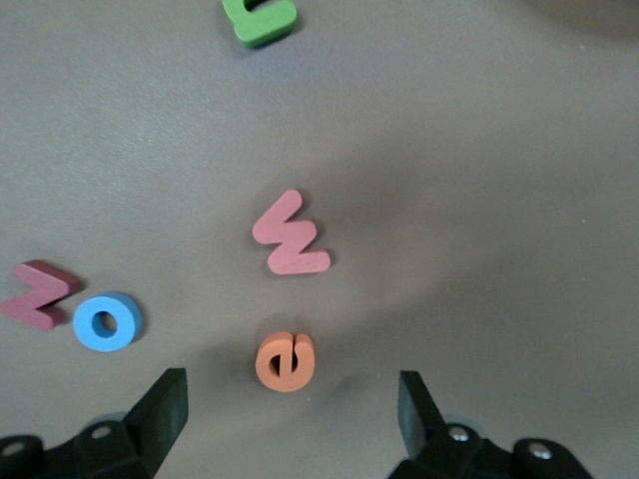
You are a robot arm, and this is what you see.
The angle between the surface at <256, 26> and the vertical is 89°.
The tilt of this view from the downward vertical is 11°.
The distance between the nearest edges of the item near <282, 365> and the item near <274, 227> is 2.7 centimeters.
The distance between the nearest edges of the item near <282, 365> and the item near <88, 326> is 5.0 centimeters.
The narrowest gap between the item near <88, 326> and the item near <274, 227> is 5.8 centimeters.
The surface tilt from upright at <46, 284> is 88°.
